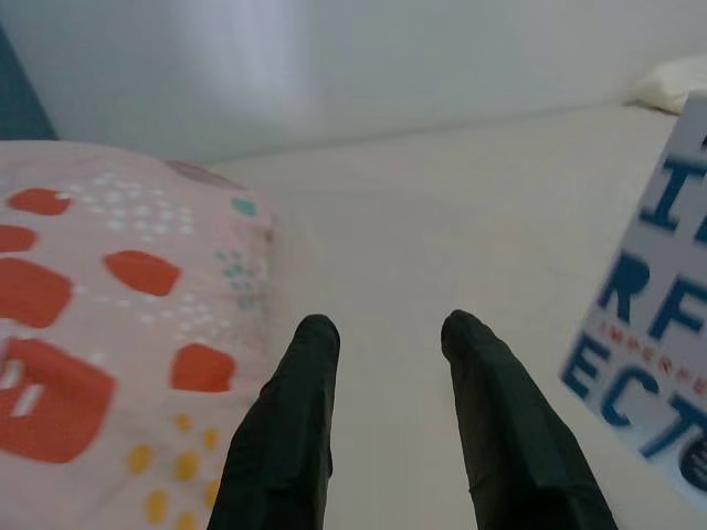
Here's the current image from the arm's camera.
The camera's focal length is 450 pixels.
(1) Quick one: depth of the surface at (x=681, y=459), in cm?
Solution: 24.3
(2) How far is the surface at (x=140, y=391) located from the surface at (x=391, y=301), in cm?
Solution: 30.1
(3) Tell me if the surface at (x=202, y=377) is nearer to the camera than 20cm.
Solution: Nope
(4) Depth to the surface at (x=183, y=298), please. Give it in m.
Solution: 0.369
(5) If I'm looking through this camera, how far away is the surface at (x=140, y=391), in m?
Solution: 0.275
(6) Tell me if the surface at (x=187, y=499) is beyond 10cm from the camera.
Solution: Yep
